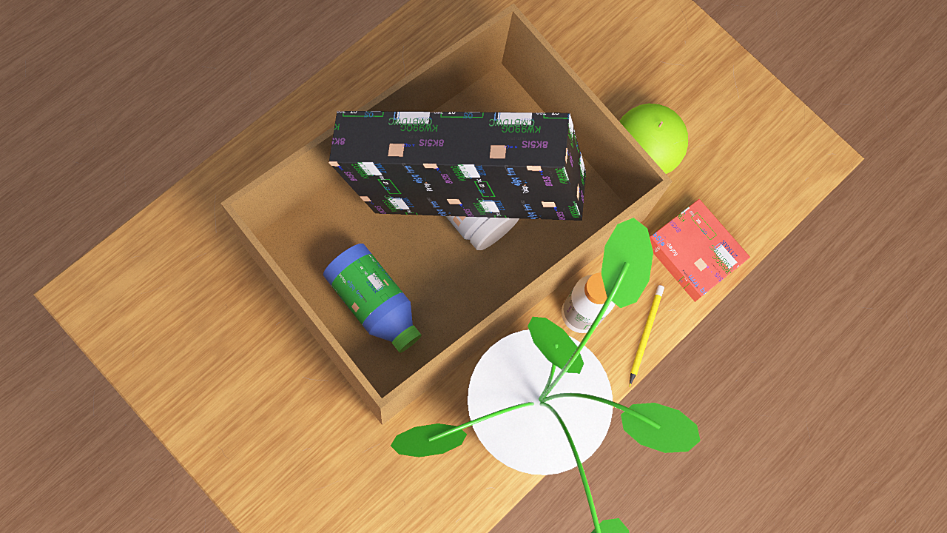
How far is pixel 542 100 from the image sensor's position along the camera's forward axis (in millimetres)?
1137

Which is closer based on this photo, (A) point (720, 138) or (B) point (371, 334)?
(B) point (371, 334)

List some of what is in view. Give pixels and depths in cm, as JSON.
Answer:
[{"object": "pen", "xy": [646, 333], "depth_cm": 108.1}]

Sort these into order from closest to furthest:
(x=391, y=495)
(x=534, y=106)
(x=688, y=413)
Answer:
(x=391, y=495), (x=534, y=106), (x=688, y=413)

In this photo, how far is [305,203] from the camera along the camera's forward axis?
3.605 feet

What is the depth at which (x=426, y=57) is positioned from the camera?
45.90 inches

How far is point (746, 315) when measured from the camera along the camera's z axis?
82.38 inches

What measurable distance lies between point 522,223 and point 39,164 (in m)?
1.375

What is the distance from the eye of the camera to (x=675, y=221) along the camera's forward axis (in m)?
1.102

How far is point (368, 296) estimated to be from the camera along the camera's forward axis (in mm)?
1017

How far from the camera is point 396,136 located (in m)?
0.923

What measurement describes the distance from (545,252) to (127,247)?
0.462m

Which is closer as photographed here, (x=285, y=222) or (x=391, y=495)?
(x=391, y=495)

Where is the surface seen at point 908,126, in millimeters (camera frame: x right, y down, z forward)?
(1004, -322, 2254)

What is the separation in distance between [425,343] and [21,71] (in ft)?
4.922

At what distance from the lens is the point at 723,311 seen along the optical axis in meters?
2.091

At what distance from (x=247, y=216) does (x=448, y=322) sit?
9.59 inches

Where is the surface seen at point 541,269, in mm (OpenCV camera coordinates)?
(77, 3, 1098)
